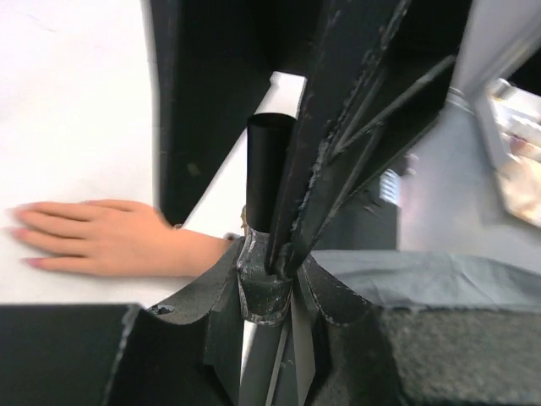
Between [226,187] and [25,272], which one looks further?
[226,187]

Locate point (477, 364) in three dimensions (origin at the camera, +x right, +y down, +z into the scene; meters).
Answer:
(0.019, 0.015, 0.031)

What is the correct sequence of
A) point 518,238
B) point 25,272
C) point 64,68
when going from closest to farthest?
point 25,272
point 64,68
point 518,238

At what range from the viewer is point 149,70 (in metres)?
0.50

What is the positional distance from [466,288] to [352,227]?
6.09 inches

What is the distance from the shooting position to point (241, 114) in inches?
5.06

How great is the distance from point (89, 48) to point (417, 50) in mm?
538

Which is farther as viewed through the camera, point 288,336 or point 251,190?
point 288,336

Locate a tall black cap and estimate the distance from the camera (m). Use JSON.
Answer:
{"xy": [270, 169], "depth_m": 0.097}

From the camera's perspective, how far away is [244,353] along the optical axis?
0.34 metres

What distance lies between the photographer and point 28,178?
1.193ft

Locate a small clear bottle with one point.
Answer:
(264, 283)

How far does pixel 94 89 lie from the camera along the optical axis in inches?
17.86

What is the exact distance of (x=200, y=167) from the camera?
119mm

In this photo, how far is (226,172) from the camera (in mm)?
451

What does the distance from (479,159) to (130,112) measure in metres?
0.64

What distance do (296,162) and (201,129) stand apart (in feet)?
0.15

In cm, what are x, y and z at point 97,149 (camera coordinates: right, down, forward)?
(-21.6, -7.3, 40.8)

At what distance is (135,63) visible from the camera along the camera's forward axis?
0.50 meters
